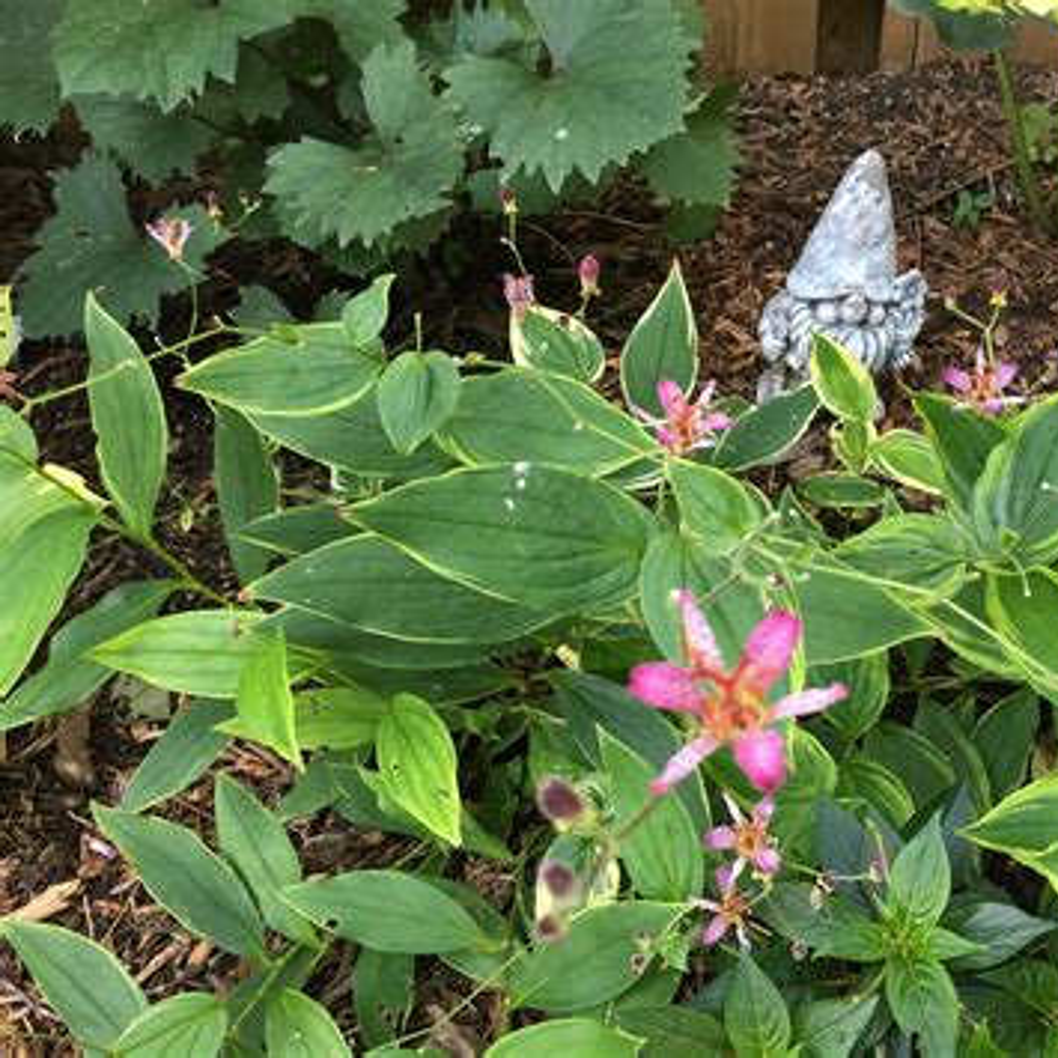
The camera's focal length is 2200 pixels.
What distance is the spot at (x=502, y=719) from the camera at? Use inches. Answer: 39.1 in.
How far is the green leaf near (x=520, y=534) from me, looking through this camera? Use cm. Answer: 86.1 cm.
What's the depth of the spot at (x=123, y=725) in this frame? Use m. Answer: 1.066 m.
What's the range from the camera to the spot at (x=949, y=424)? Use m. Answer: 0.961 m.
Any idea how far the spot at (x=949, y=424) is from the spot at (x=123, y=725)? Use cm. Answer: 42.6 cm.
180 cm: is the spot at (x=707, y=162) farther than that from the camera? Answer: No.
